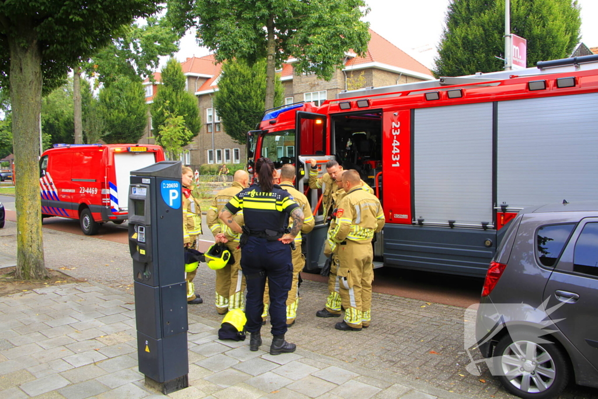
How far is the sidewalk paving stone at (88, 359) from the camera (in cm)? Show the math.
Edge pixels: (63, 359), (107, 357)
True size ≈ 40.5 cm
Size in pixels = sqrt((107 - 63)^2 + (359 - 357)^2) = 44 px
Focal length ≈ 480 px
Distance from the camera = focal length * true size / size in pixels = 480 * 40.5 / 44 = 441.8 cm
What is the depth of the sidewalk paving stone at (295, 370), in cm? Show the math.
Edge pixels: (272, 371), (318, 369)
True size ≈ 38.6 cm
Size in pixels = sqrt((318 - 272)^2 + (371 - 369)^2) = 46 px
Distance from the camera = focal length * true size / size in pixels = 480 * 38.6 / 46 = 402.8 cm
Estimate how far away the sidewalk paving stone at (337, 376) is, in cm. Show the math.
Edge pixels: (311, 374), (358, 374)
True size ≈ 38.6 cm
Size in pixels = 358 - 311 = 47 px
Distance from the camera = focal length * true size / size in pixels = 480 * 38.6 / 47 = 394.2 cm
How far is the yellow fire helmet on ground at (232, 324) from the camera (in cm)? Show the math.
Edge pixels: (235, 308), (235, 340)
True size ≈ 31.9 cm
Size in pixels = 340 - 308 = 32 px
Distance from the camera = focal length * true size / size in pixels = 480 * 31.9 / 32 = 478.5 cm
